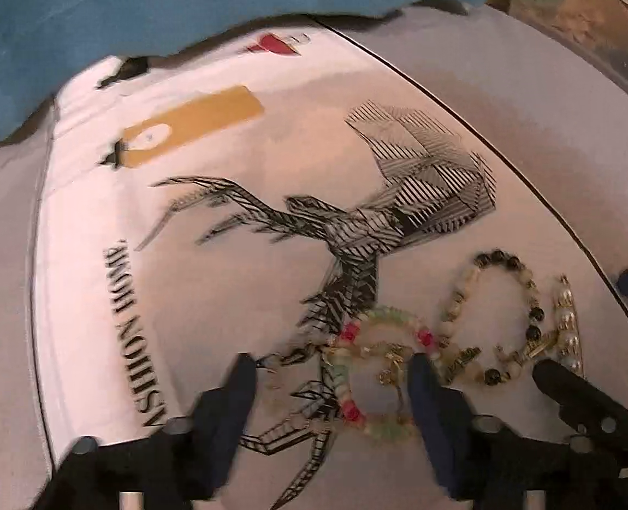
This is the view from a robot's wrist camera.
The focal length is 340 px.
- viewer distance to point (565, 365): 4.8 in
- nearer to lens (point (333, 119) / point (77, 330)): point (77, 330)
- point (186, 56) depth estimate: 11.8 in
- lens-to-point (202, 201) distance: 7.3 in
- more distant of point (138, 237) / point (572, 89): point (572, 89)
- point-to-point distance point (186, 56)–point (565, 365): 16.3 in
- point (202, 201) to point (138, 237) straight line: 1.7 in
